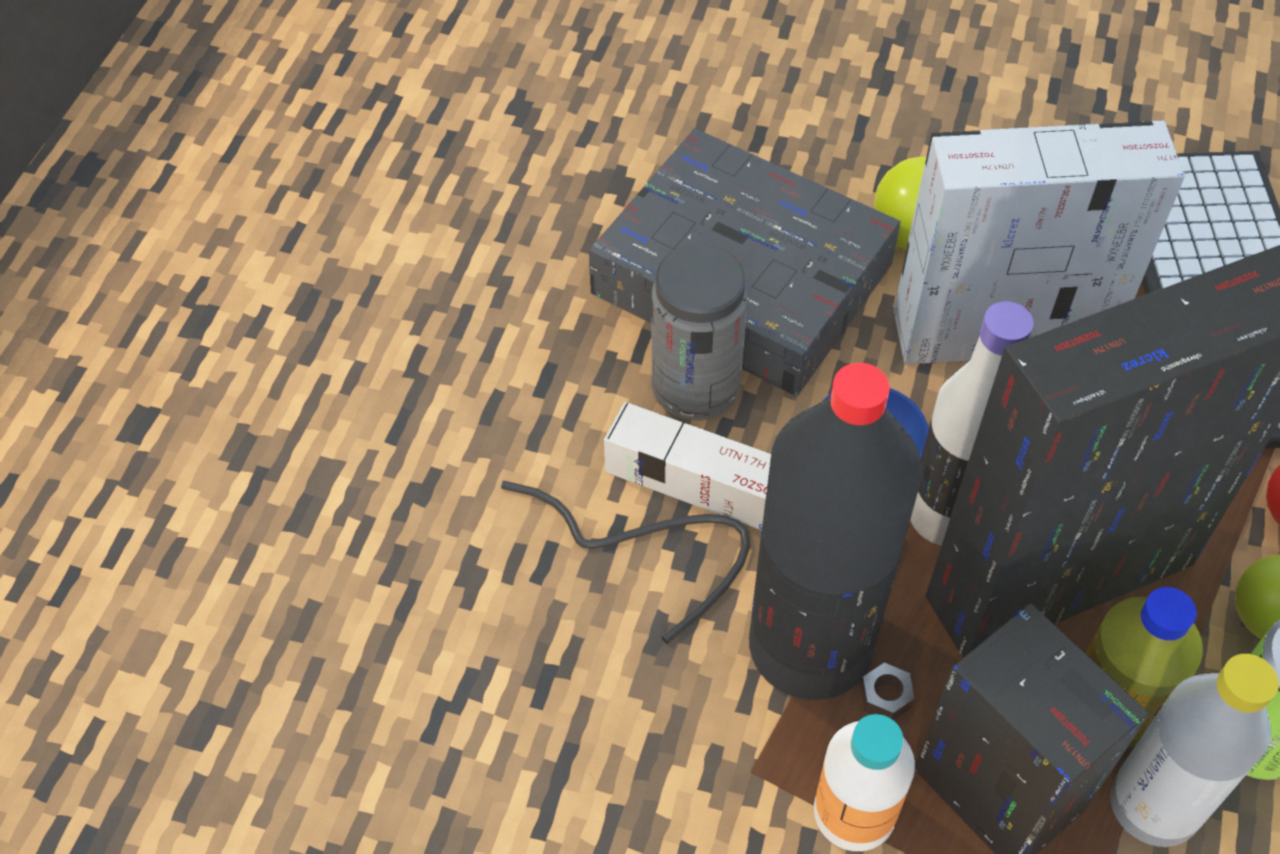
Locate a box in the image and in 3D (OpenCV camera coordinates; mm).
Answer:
(1026, 734), at (220, 175, 870)

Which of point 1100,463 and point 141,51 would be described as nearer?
point 1100,463

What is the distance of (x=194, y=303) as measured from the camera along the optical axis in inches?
49.51

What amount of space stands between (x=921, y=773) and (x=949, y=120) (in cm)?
62.3

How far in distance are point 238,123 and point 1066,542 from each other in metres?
0.826

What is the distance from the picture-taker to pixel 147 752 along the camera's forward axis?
1.038 m

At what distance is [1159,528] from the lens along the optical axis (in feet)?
3.347

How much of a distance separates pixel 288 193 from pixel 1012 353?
0.718m

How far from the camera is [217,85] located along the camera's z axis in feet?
4.598

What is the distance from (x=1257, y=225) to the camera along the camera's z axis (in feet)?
4.191

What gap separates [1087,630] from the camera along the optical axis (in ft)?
3.556

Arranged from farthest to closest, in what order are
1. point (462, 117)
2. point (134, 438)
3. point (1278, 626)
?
point (462, 117), point (134, 438), point (1278, 626)

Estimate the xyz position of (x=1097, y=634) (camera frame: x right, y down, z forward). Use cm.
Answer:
(29.4, 13.4, 98.3)

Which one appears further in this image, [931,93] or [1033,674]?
[931,93]

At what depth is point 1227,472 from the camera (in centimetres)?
99.0

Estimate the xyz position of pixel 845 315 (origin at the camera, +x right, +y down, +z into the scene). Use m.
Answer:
(0.164, -0.089, 1.215)

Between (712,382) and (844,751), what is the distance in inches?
12.76

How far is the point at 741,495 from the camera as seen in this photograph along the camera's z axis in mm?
1106
